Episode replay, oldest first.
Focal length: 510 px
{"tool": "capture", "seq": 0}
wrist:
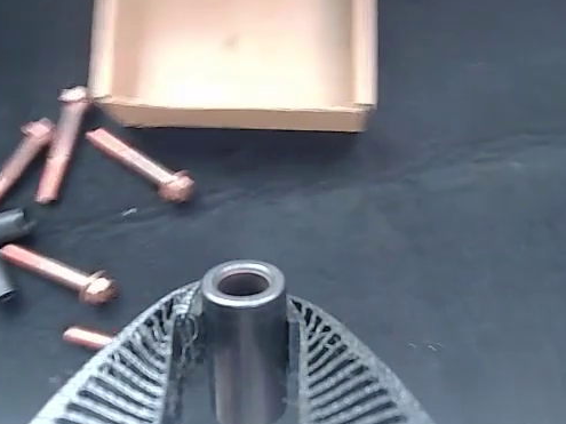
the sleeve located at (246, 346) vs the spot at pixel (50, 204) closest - the sleeve located at (246, 346)
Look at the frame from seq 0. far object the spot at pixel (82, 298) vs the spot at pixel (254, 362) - the spot at pixel (82, 298)
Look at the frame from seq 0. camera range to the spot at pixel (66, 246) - 0.32 meters
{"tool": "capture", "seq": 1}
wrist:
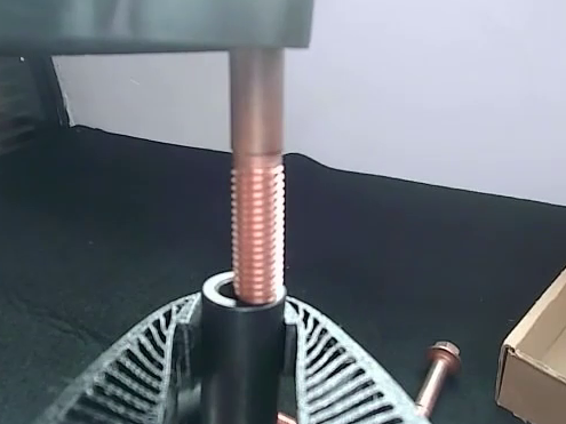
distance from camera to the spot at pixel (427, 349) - 0.31 meters
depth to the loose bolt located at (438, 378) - 0.28 meters
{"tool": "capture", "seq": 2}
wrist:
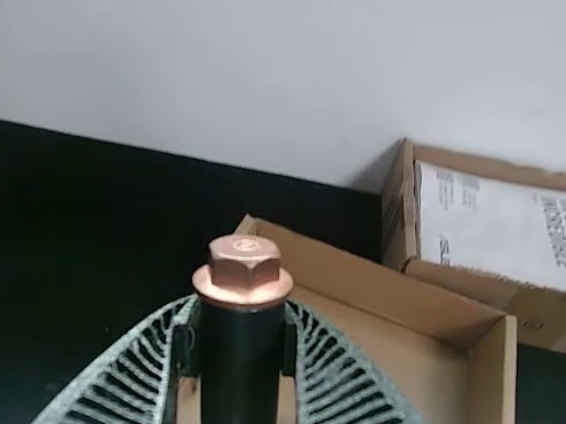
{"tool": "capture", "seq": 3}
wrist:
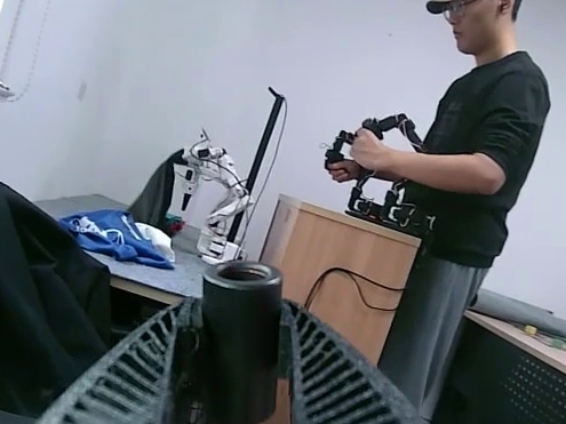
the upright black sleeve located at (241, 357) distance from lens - 0.13 meters
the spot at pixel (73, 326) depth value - 0.86 meters
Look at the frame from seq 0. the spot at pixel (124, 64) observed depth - 0.31 meters
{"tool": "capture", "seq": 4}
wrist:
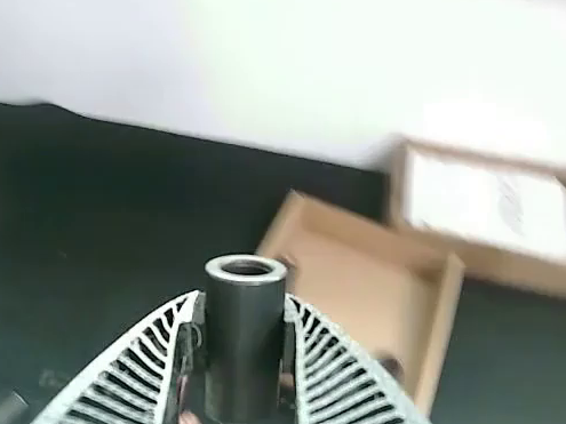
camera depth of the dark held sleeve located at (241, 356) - 0.12 meters
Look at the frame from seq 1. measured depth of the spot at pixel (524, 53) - 0.42 meters
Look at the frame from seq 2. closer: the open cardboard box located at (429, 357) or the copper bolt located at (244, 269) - the copper bolt
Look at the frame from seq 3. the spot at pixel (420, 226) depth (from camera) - 1.49 meters
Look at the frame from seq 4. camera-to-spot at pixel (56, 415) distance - 0.09 meters
